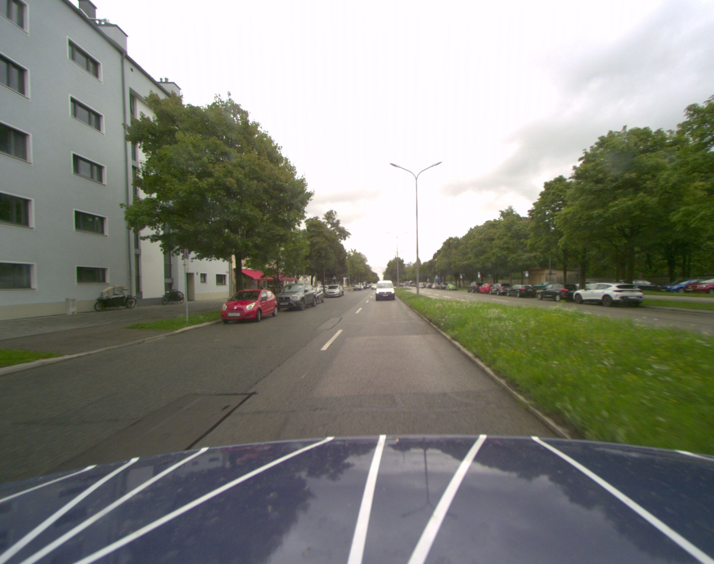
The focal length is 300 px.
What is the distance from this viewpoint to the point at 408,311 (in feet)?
56.1

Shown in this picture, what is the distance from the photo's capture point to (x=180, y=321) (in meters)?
13.9

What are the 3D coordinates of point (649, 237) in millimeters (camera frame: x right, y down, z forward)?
(17846, -2703, 16463)

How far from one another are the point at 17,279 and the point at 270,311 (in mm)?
10439

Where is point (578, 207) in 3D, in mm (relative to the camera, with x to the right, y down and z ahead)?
(15222, -5068, 18964)

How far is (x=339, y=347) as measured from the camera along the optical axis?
7972mm

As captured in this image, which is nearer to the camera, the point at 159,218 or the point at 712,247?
the point at 159,218

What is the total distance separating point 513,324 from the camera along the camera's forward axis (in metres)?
8.48

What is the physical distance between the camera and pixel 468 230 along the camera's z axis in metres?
73.6

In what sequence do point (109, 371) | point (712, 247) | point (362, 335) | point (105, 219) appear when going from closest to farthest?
point (109, 371) → point (362, 335) → point (105, 219) → point (712, 247)

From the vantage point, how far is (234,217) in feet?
47.2

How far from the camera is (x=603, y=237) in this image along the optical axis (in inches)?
756

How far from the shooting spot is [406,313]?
1621cm

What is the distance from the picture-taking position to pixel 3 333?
36.9 ft

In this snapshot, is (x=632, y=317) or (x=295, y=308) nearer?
(x=632, y=317)

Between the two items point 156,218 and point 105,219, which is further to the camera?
point 105,219

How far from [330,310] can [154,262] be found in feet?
43.7

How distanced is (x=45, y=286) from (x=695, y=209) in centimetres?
3107

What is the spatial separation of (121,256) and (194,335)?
11758 millimetres

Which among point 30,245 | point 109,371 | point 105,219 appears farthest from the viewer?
point 105,219

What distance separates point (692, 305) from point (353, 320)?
20.2 meters

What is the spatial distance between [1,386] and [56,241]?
1267 cm

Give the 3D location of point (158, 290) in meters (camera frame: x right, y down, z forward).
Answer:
(-14.07, 0.65, 22.69)
